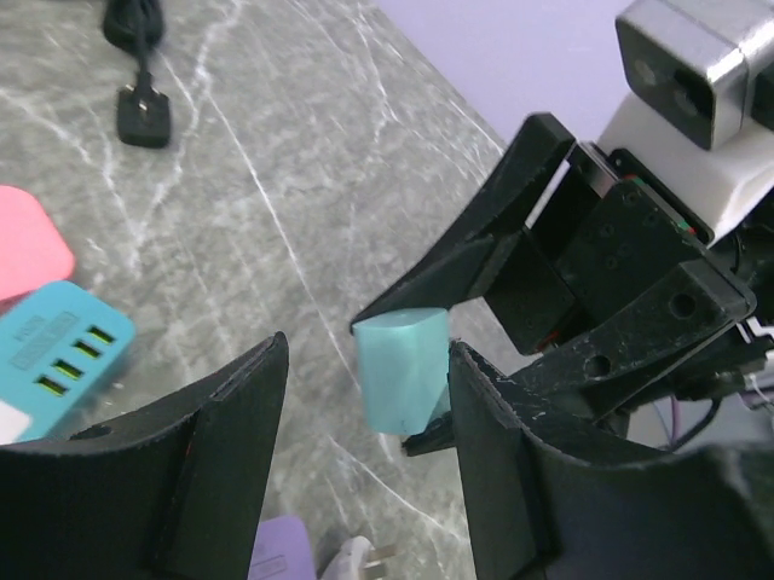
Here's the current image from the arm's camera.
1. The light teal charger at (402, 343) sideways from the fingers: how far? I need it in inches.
0.5 inches right
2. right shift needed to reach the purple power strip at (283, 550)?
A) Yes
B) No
B
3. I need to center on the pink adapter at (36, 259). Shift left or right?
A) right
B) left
B
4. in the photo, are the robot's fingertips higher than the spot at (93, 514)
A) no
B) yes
B
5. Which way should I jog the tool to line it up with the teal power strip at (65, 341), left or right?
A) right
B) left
B
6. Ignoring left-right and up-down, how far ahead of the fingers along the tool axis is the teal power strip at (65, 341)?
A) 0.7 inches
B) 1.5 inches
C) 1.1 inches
B
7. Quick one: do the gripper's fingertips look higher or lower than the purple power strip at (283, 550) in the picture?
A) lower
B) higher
B
